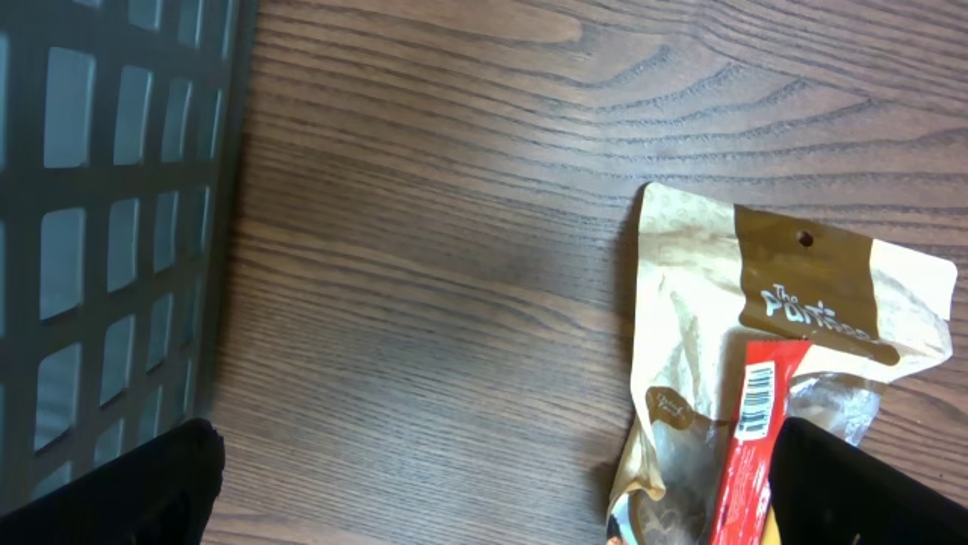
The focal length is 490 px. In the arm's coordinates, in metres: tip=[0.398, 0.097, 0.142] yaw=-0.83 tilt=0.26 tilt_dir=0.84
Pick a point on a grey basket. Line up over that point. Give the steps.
Grey basket: at (123, 68)
Where the gripper would land: (493, 282)
Gap right in the image ≈ -0.106 m
Gap up in the image ≈ 0.081 m
Image right, in the arm's axes = (cos(yaw), sin(yaw)) = (cos(-0.83), sin(-0.83)) = (0.675, -0.738)
Image up, in the arm's axes = (-sin(yaw), cos(yaw)) = (0.738, 0.675)
Move = gap right * image right + gap up * image up = -0.106 * (0.675, -0.738) + 0.081 * (0.738, 0.675) = (-0.012, 0.133) m
Goal = tip + move = (0.398, 0.097) + (-0.012, 0.133) = (0.386, 0.230) m
Length of the move = sqrt((-0.012)^2 + 0.133^2) = 0.134 m
Already lined up (within 0.02 m)? 0.134 >= 0.02, so no
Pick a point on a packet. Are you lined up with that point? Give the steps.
Packet: at (753, 274)
Where the gripper would land: (493, 282)
Gap right in the image ≈ 0.113 m
Gap up in the image ≈ 0.011 m
Image right, in the arm's axes = (cos(yaw), sin(yaw)) = (cos(-0.83), sin(-0.83)) = (0.675, -0.738)
Image up, in the arm's axes = (-sin(yaw), cos(yaw)) = (0.738, 0.675)
Move = gap right * image right + gap up * image up = 0.113 * (0.675, -0.738) + 0.011 * (0.738, 0.675) = (0.084, -0.076) m
Goal = tip + move = (0.398, 0.097) + (0.084, -0.076) = (0.482, 0.021) m
Length of the move = sqrt(0.084^2 + (-0.076)^2) = 0.113 m
Lined up (within 0.02 m)? 0.113 >= 0.02, so no
